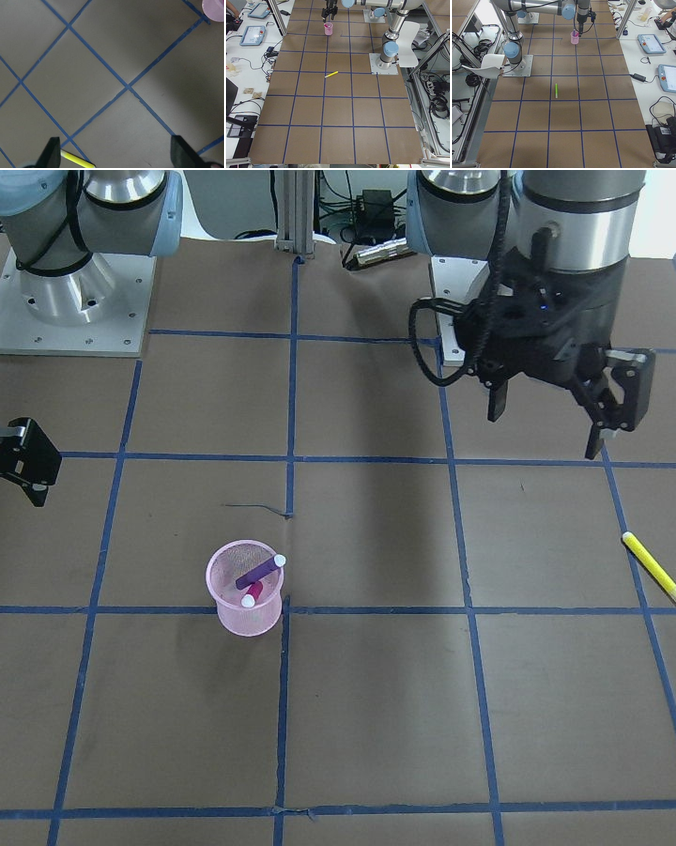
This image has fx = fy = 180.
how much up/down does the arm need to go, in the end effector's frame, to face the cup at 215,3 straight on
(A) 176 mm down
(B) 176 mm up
B
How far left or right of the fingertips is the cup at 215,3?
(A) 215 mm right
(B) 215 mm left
A
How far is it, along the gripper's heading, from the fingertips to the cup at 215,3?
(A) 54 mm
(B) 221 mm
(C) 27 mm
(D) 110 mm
B
